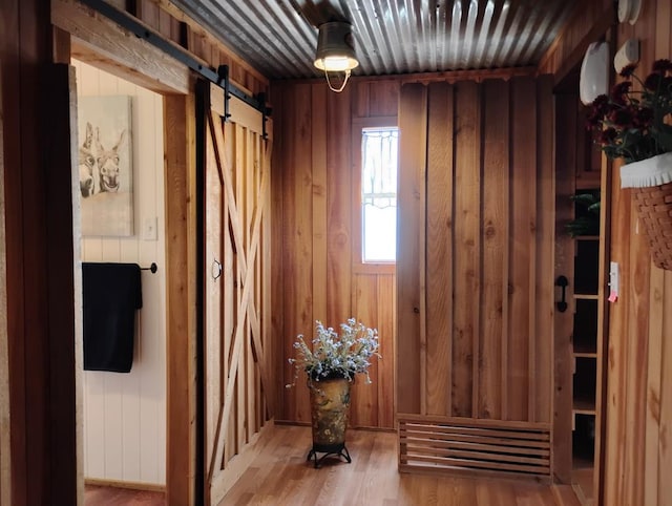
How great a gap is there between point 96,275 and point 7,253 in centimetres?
137

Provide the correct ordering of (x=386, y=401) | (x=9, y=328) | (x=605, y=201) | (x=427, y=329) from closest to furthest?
(x=9, y=328)
(x=605, y=201)
(x=427, y=329)
(x=386, y=401)

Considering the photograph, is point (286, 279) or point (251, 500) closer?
point (251, 500)

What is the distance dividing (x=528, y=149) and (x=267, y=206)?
1748 mm

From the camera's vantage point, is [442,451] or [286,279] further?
[286,279]

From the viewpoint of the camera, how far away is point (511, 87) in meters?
2.95

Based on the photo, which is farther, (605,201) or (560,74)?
(560,74)

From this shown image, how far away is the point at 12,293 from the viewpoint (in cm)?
159

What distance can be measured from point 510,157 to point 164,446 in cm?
250

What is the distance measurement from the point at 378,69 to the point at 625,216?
86.7 inches

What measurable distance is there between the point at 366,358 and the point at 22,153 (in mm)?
2274

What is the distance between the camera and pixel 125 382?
9.77 feet

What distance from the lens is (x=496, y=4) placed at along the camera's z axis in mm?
2529

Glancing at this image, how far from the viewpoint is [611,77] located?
1.95 meters

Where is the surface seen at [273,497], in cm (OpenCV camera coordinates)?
(-34, 131, 288)

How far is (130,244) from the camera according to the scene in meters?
2.92

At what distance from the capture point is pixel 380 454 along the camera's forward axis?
343cm

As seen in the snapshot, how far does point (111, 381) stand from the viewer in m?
2.99

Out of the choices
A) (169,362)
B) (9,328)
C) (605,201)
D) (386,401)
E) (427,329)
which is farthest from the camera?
(386,401)

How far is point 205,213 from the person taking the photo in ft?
8.74

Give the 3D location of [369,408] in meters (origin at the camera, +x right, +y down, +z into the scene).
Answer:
(0.24, 1.12, 3.84)

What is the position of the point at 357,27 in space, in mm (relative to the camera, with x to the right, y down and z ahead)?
(113, -1182, 2809)

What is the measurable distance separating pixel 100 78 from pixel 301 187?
1479 mm
